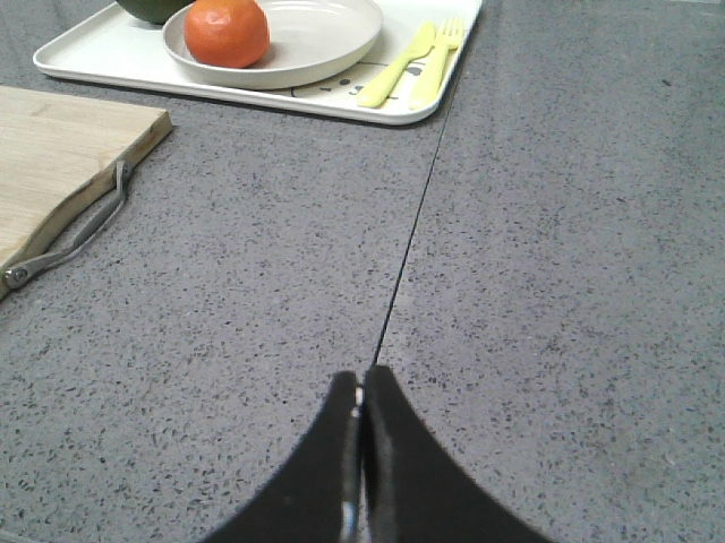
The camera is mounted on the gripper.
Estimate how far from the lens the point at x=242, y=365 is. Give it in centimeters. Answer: approximately 28.0 centimeters
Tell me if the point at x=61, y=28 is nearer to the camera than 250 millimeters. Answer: no
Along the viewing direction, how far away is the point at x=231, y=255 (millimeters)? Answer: approximately 339 millimeters
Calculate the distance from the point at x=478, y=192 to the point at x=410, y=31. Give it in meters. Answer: approximately 0.261 meters
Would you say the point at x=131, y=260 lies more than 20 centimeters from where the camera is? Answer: yes
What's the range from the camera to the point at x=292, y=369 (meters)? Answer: approximately 0.278 meters
